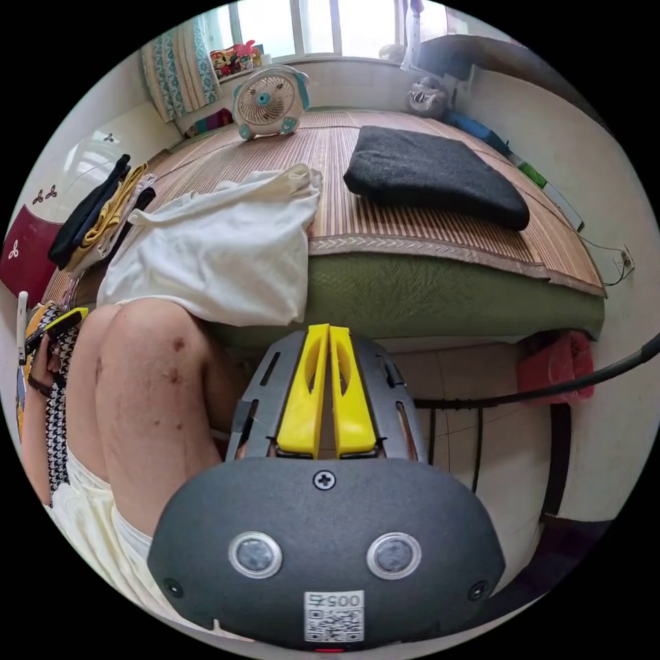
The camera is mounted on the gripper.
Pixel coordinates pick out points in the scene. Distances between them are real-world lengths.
Question: Work out how far the spot at pixel <274, 414> is from the spot at pixel <339, 189>. No need to be exact.
Answer: Taking depth into account, the spot at pixel <274, 414> and the spot at pixel <339, 189> are 13 inches apart.

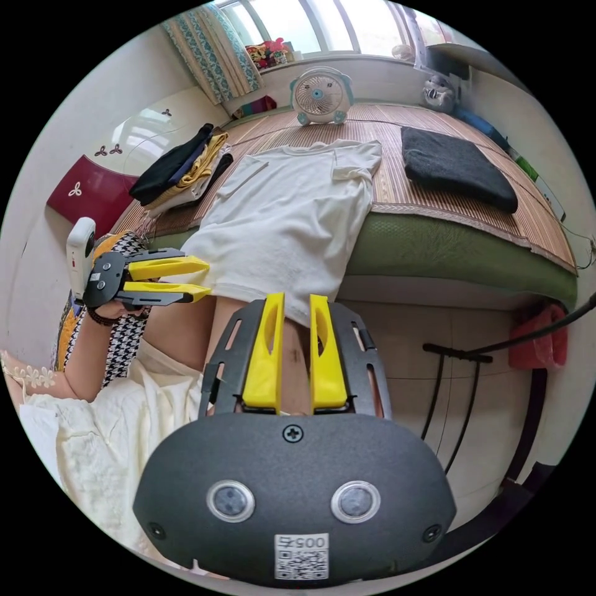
Question: Work out how far the spot at pixel <197, 358> is from the spot at pixel <414, 161>. No need to be exact.
Answer: Taking depth into account, the spot at pixel <197, 358> and the spot at pixel <414, 161> are 25 inches apart.

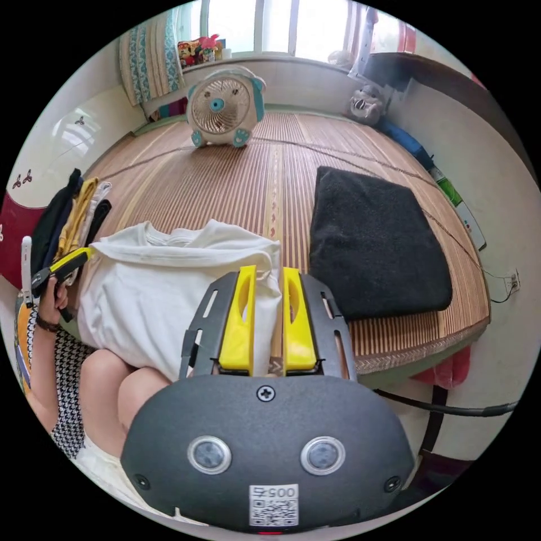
Question: Work out how far the spot at pixel <333, 381> is from the spot at pixel <235, 175>. No need to be exact.
Answer: Taking depth into account, the spot at pixel <333, 381> and the spot at pixel <235, 175> are 18 inches apart.

